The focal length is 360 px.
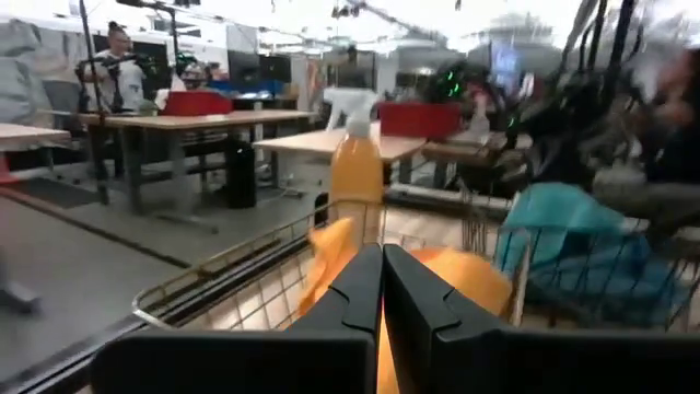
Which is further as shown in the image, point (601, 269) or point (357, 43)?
point (357, 43)

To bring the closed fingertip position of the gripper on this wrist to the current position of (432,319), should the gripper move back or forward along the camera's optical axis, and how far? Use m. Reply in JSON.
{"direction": "back", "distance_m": 0.047}

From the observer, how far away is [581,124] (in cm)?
50.9

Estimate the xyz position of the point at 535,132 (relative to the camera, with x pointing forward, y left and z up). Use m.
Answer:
(0.543, -0.282, 0.103)

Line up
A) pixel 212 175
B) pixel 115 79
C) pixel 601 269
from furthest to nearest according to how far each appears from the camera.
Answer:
pixel 212 175
pixel 115 79
pixel 601 269

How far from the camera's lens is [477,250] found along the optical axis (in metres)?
0.587

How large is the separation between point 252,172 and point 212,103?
735mm

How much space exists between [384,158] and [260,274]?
108.7 cm

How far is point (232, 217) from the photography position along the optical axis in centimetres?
314.1

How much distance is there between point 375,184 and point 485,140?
1.610 meters

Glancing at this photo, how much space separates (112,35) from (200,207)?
76.63 inches

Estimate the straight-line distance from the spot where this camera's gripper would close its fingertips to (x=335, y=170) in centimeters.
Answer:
38.2

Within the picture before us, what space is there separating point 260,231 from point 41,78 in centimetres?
278.5

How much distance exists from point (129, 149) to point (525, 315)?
353.9 cm

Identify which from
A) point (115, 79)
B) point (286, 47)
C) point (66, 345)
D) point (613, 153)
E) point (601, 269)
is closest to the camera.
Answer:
point (601, 269)

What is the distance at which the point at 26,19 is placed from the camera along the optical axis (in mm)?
3310

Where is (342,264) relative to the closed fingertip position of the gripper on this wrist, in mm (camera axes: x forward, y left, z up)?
(265, 21, -49)

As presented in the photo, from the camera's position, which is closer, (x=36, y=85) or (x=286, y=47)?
(x=36, y=85)

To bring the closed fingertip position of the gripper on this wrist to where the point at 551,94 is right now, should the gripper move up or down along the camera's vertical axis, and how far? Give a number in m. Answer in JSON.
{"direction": "up", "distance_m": 0.179}

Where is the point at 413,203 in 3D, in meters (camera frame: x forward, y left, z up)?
(0.811, -0.140, -0.007)

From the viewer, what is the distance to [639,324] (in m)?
0.363

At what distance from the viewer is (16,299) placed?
184.9 centimetres

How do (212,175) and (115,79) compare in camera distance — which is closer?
(115,79)

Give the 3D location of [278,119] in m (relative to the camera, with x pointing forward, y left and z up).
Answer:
(3.350, 0.704, 0.755)

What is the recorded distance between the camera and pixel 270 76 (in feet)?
16.409

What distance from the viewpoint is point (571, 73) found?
537 mm

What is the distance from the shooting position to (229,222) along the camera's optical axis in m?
2.997
